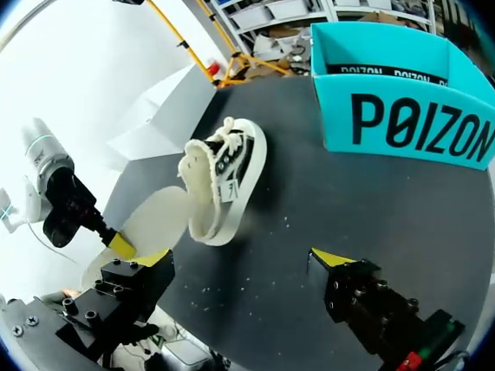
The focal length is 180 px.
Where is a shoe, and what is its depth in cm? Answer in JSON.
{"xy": [220, 168], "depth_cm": 27.4}
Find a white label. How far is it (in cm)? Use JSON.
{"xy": [228, 190], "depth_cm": 29.0}
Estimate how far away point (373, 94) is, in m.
0.160
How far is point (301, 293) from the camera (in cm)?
21.8
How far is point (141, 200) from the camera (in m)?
0.506
